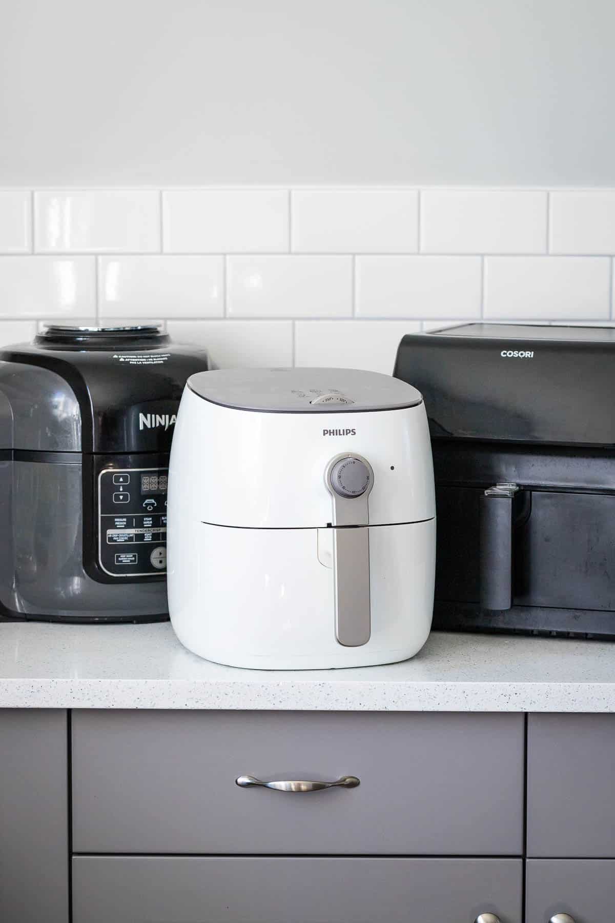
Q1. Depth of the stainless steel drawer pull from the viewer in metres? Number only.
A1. 1.46

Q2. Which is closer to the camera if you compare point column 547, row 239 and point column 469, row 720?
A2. point column 469, row 720

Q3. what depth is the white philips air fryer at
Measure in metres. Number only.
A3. 1.44

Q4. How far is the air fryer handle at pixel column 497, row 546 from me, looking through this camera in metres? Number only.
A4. 1.52

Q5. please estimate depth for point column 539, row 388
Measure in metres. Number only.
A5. 1.54

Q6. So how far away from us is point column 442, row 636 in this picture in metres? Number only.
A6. 1.59

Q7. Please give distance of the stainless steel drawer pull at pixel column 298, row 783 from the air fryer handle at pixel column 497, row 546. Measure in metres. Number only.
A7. 0.32

